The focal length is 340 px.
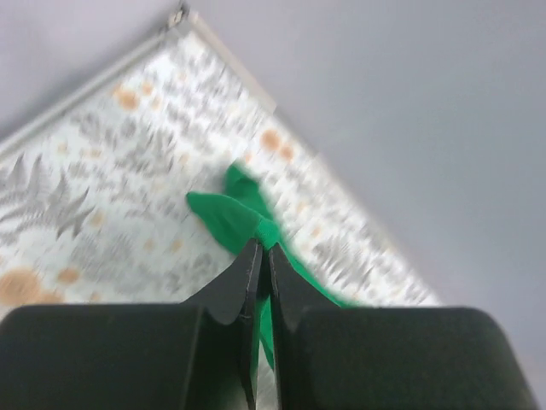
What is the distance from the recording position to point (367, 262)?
0.701 m

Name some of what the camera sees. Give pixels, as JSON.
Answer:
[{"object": "cloth", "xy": [231, 217]}]

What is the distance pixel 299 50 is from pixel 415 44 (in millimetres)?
183

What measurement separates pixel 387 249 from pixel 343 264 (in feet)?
0.448

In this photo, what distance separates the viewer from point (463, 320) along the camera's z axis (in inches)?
1.27

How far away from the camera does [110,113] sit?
50.2 centimetres

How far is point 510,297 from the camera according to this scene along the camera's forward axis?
0.700 metres

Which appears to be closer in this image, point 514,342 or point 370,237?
point 370,237

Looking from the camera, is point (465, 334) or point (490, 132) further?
point (490, 132)

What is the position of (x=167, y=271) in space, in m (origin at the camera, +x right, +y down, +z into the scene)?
(-0.147, 0.094, 0.497)

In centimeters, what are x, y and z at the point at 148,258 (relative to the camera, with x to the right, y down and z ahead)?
(-17.3, 7.3, 48.7)

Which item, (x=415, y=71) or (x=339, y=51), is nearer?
(x=415, y=71)

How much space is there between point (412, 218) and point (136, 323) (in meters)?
0.729

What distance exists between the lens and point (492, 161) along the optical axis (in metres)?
0.507

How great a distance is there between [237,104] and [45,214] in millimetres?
360

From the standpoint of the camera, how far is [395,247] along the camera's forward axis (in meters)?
0.753

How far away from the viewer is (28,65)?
0.387 metres

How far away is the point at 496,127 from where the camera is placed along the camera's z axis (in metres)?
0.468
